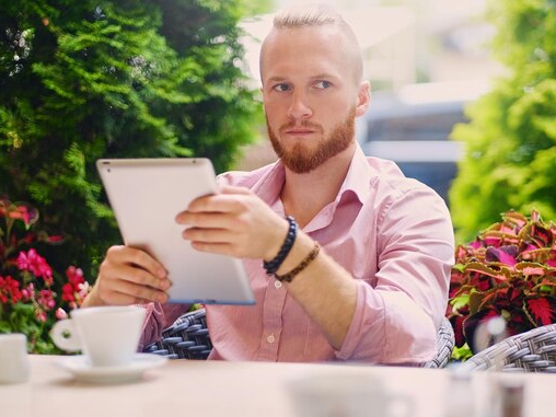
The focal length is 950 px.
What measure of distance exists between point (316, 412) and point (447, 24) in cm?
537

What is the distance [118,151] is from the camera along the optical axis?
4.04 m

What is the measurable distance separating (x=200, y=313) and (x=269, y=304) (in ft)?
0.71

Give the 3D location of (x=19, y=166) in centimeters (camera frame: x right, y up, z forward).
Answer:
(-107, 17, 398)

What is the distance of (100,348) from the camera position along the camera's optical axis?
1.38m

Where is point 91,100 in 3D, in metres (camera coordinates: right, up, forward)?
(-0.76, 0.44, 3.93)

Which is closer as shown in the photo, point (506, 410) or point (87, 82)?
point (506, 410)

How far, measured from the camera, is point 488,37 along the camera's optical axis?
3893 mm

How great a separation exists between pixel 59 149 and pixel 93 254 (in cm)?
46

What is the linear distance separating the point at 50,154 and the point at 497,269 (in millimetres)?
2174

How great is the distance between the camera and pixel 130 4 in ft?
13.2

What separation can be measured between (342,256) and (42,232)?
222cm

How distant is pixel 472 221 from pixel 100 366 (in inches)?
108

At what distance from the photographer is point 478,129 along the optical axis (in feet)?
13.0

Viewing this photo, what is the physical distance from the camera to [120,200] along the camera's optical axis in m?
1.53

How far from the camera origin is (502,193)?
12.6ft

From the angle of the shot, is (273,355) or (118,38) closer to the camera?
(273,355)

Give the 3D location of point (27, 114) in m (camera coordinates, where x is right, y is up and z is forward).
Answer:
(-1.01, 0.38, 3.91)

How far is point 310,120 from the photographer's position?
6.74 feet

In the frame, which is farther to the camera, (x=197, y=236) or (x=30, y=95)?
(x=30, y=95)

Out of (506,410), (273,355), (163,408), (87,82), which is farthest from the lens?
(87,82)

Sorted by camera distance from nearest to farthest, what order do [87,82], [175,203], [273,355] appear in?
[175,203], [273,355], [87,82]

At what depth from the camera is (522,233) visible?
8.33 feet
